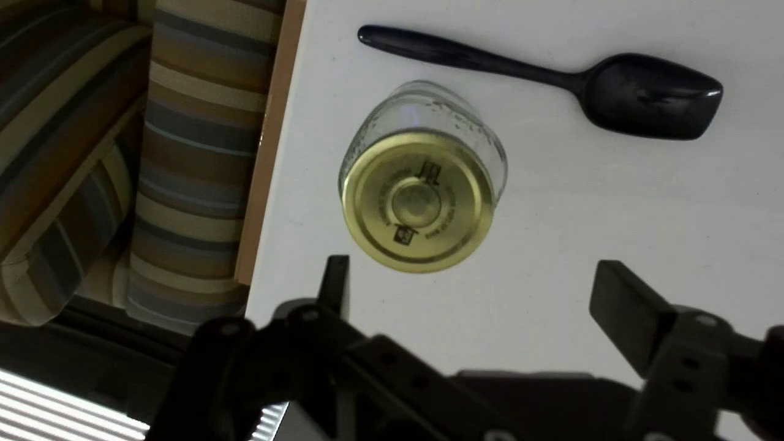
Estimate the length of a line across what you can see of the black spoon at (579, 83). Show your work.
Actual size ~ 24.4 cm
Edge pixels: (367, 45), (717, 109)
Size in the image = sqrt((717 - 367)**2 + (109 - 45)**2) = 356 px
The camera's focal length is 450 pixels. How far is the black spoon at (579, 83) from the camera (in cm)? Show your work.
Depth = focal length * actual size / size in the image = 450 * 24.4 / 356 = 30.8 cm
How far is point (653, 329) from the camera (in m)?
0.126
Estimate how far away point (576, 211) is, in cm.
36.8
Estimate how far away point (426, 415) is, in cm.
7.5
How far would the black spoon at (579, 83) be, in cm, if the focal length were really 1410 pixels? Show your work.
Depth = focal length * actual size / size in the image = 1410 * 24.4 / 356 = 96.6 cm
